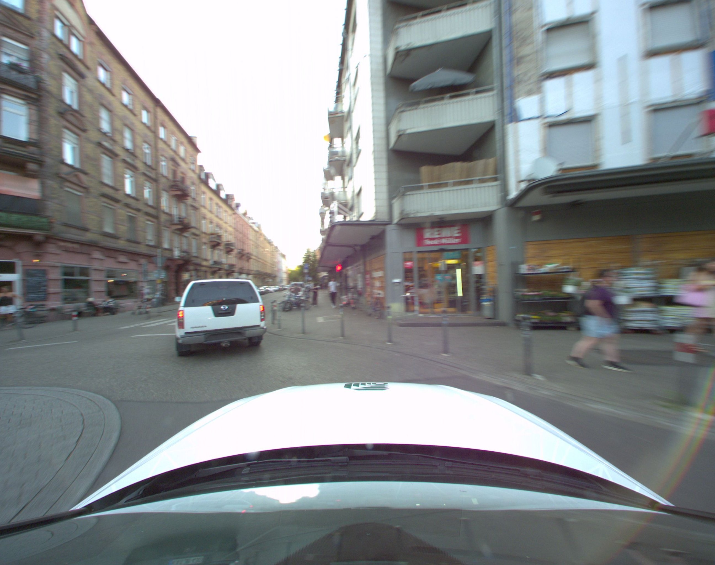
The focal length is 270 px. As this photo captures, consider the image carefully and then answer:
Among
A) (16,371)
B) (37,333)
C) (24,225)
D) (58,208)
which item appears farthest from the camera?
(58,208)

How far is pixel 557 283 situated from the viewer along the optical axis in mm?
7586

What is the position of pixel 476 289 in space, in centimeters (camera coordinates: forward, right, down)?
(919, 390, 30)

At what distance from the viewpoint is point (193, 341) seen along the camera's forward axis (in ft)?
17.7

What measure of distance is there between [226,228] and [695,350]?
49.9 m

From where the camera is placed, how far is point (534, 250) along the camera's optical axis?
7.76m

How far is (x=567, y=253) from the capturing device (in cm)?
756

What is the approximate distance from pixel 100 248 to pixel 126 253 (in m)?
2.60

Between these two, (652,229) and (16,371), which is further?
(652,229)

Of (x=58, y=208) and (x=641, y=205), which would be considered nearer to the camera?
(x=641, y=205)

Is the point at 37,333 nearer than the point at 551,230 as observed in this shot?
No

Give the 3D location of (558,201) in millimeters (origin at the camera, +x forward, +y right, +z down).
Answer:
(7564, 5544, -2204)

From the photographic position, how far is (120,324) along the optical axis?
1323 centimetres

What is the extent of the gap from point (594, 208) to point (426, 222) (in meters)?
4.62

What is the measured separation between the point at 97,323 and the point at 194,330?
43.4 ft

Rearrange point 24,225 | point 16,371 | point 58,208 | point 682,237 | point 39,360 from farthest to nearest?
point 58,208 > point 24,225 > point 682,237 > point 39,360 > point 16,371

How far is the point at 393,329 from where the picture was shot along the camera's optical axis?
7.89m

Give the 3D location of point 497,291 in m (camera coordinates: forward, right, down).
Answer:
(8.24, 4.17, 0.31)

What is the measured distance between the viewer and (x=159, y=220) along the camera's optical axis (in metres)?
24.5

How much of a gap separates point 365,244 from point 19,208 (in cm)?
1663

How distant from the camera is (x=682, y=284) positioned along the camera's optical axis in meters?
5.02

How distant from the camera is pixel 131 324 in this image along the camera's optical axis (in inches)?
509

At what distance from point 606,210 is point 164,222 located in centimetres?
3132
